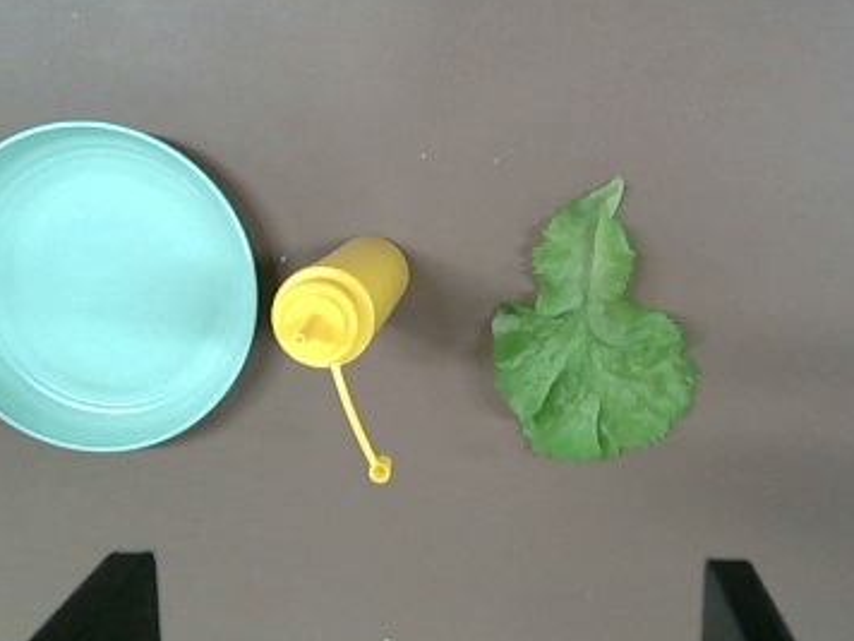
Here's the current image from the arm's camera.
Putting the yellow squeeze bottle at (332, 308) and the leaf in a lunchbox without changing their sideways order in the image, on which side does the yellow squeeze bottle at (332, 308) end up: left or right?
Left
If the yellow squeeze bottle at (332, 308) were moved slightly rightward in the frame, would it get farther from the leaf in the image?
No
